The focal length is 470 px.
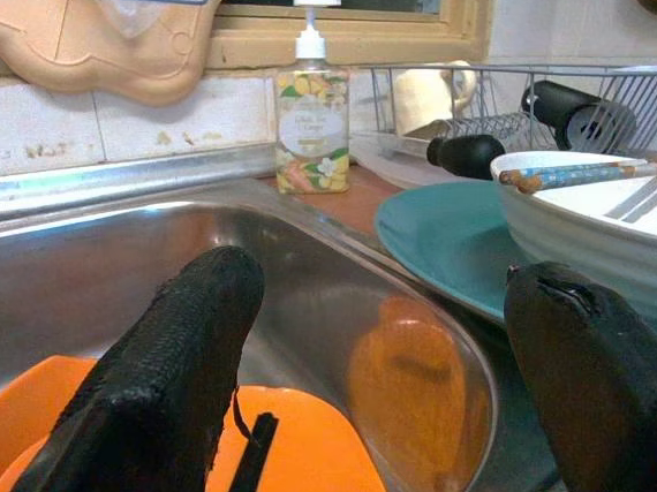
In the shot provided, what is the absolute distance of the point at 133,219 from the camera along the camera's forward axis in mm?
418

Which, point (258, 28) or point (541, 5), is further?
point (541, 5)

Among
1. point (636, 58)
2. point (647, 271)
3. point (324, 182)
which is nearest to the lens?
point (647, 271)

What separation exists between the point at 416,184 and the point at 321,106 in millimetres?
118

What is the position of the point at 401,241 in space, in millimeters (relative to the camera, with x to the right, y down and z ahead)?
(42, -3, 265)

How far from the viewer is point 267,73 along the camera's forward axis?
0.546 metres

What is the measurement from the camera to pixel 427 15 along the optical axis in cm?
71.6

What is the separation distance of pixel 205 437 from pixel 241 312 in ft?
0.081

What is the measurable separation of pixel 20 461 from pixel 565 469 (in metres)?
0.316

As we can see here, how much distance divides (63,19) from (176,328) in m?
0.458

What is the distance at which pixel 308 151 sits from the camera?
0.455 metres

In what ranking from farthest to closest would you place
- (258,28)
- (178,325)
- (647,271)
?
(258,28)
(647,271)
(178,325)

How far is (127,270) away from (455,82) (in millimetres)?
399

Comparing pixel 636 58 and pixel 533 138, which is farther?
pixel 636 58

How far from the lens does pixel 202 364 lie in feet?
0.229

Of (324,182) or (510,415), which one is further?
(324,182)

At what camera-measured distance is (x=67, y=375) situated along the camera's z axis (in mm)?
333

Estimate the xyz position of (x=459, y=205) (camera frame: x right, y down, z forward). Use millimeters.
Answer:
(93, -29, 327)

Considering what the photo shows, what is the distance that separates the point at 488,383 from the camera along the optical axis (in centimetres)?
20.6

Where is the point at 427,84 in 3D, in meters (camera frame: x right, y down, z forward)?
(0.114, -0.186, 0.530)

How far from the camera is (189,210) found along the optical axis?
42.9cm

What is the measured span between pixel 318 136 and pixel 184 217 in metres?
0.147

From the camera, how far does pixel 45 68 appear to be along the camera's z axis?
41.7 centimetres
